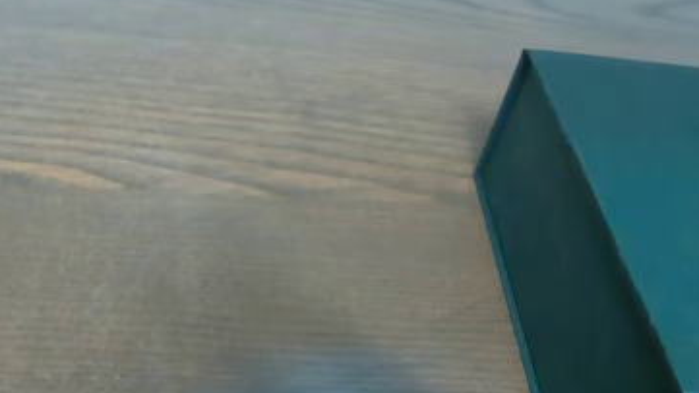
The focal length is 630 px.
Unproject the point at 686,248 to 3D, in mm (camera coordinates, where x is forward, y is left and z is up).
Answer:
(215, -112, -18)

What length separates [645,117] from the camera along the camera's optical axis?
27.0 cm

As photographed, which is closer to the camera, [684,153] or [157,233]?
[684,153]

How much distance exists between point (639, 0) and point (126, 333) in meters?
0.52

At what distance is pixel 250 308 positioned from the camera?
268 millimetres

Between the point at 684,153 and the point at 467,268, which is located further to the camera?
the point at 467,268

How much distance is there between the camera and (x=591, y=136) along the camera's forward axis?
9.98 inches

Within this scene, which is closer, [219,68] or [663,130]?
[663,130]

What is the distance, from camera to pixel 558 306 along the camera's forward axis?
24.7cm

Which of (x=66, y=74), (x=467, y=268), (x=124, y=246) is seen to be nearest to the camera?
(x=124, y=246)

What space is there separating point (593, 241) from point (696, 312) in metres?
0.04

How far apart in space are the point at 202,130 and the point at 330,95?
3.38 inches

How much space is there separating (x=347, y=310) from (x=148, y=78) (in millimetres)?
196

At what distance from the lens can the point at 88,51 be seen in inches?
15.08

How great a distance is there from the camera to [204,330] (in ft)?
0.84

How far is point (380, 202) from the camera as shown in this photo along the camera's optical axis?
1.077 feet

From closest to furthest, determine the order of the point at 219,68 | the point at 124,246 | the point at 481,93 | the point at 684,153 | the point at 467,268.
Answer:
the point at 684,153 < the point at 124,246 < the point at 467,268 < the point at 219,68 < the point at 481,93

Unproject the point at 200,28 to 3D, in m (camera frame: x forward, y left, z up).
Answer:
(0.421, 0.101, 0.113)

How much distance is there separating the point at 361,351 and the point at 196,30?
0.26 metres

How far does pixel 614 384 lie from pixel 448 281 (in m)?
0.10

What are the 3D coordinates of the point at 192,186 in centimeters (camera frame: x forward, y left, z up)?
(31.4, 8.0, 0.5)

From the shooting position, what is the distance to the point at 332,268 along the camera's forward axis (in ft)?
0.96

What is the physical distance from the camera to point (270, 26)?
0.44 meters
